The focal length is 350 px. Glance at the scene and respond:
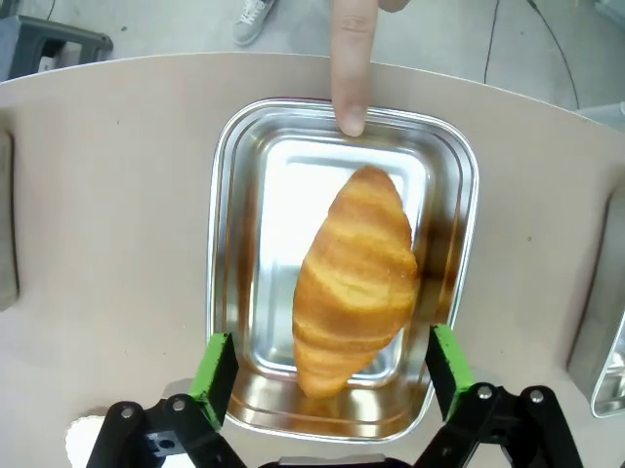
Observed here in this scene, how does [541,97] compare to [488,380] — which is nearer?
[488,380]

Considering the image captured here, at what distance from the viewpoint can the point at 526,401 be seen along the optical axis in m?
0.090

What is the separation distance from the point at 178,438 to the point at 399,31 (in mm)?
1149

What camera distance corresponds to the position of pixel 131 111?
0.680 feet

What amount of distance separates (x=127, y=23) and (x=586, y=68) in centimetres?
169.0

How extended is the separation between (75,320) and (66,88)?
0.617ft

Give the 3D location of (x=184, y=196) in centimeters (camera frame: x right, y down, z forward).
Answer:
(-8.3, -2.9, 21.7)

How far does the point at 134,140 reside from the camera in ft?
0.694

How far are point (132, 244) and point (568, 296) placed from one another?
325 mm

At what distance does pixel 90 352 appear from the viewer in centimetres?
25.0

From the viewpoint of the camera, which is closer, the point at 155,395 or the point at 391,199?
the point at 391,199

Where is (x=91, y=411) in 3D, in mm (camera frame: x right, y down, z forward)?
(-215, 166, 266)

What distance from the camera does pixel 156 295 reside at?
0.234 m

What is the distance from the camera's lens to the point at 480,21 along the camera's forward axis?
2.973 feet

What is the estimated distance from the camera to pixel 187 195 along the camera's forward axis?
0.217m

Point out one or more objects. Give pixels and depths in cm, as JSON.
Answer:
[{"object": "bread", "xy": [356, 278], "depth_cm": 17.6}]

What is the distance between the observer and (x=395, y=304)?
0.179m

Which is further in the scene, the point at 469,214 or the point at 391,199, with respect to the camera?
the point at 391,199
